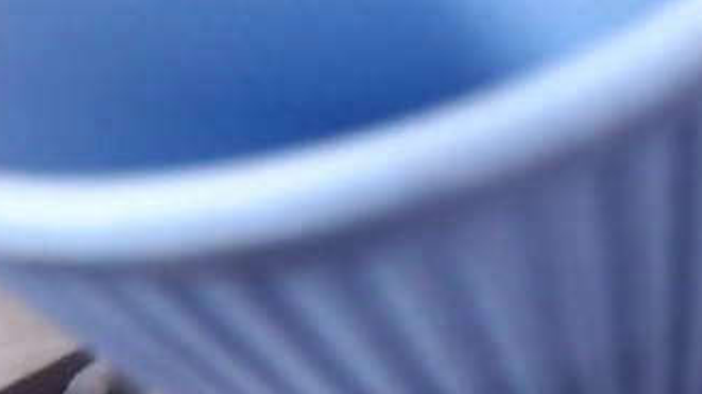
claw alignment to the cup	Left 1.3 cm and up 4.2 cm
gripper advance to level with the cup	1.4 cm
